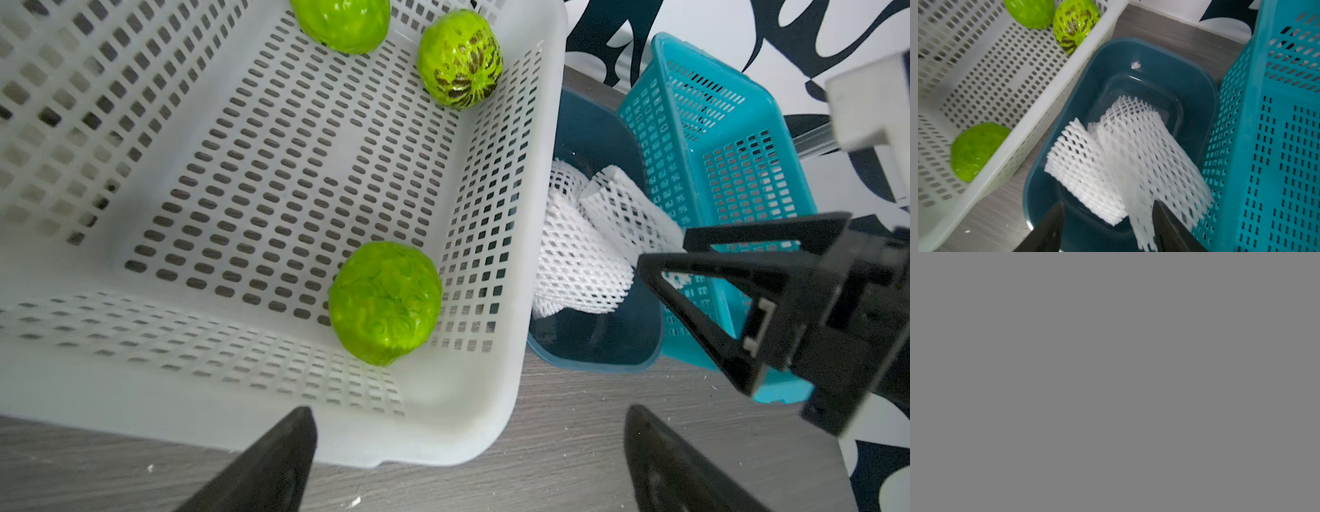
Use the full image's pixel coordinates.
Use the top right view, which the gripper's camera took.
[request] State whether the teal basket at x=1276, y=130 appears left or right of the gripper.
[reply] right
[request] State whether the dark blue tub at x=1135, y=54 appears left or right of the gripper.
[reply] right
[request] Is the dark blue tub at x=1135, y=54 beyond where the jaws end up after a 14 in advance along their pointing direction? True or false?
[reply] False
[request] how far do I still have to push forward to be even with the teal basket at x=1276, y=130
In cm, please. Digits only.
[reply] 12.2
